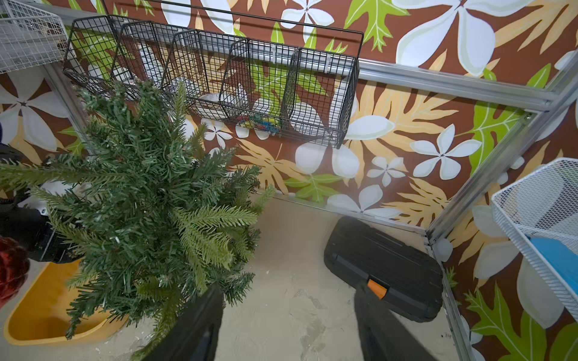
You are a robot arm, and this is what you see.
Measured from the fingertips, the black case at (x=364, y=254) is 0.42m away.
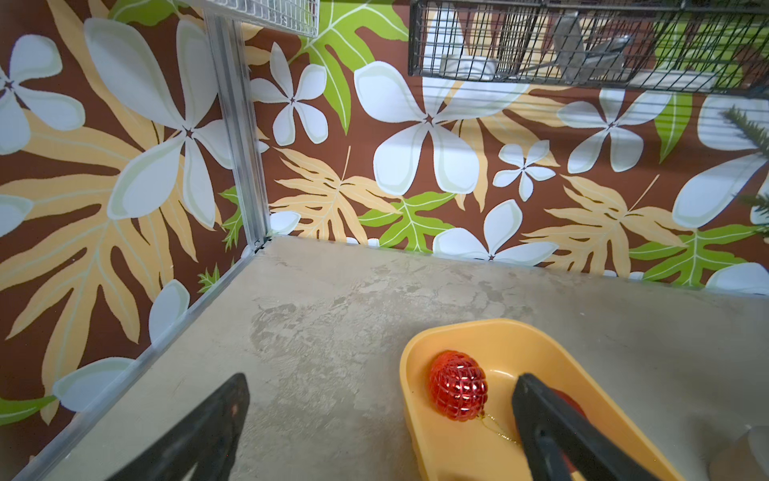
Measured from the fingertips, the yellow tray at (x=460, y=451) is 0.20m away.
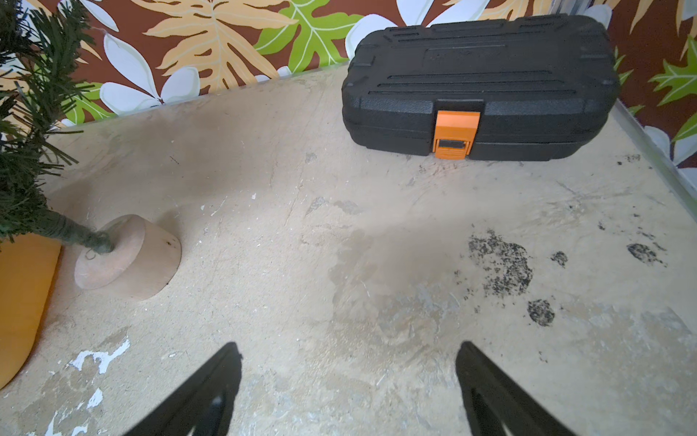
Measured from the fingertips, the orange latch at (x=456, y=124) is 0.21m away.
